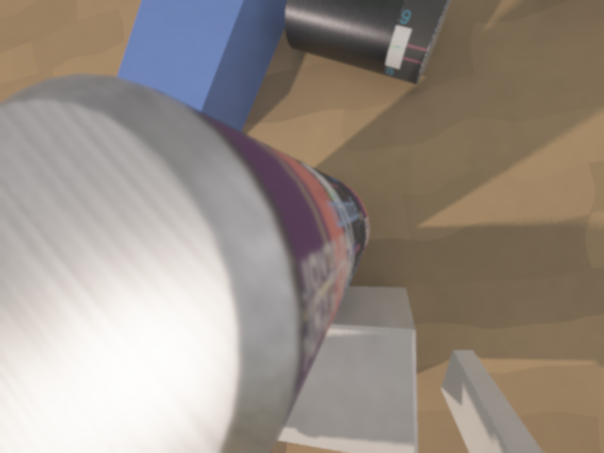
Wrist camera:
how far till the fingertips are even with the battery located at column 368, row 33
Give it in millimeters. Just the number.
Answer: 49
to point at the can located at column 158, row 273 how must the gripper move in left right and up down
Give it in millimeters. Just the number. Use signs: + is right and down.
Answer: -32, -94
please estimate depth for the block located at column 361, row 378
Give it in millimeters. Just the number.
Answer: 104
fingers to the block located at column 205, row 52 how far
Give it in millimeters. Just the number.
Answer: 147
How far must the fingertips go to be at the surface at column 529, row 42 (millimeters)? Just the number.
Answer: 159
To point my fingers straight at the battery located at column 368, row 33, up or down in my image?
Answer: up
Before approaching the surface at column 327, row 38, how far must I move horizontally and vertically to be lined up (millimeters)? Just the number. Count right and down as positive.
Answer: -10, -126
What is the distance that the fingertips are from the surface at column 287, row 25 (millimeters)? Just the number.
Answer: 148
